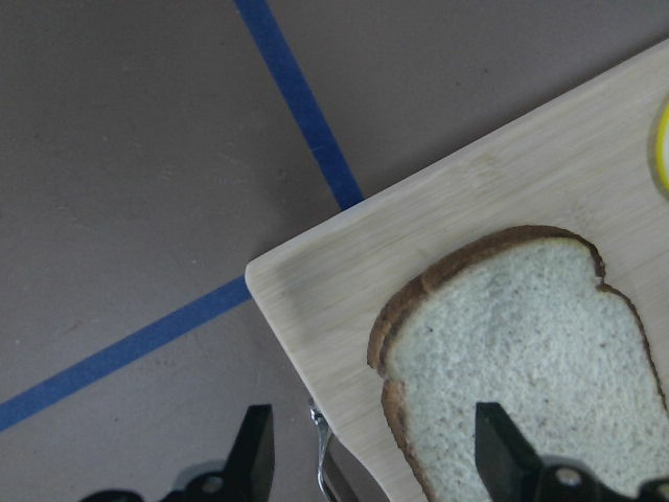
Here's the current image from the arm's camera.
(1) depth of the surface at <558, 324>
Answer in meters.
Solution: about 0.180 m
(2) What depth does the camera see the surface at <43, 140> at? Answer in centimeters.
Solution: about 16.8 cm
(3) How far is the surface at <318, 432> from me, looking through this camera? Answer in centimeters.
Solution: about 20.8 cm
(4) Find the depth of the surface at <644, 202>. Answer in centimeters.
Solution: about 18.8 cm
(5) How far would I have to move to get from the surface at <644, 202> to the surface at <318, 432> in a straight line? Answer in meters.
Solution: about 0.162 m
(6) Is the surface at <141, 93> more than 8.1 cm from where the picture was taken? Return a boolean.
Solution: true
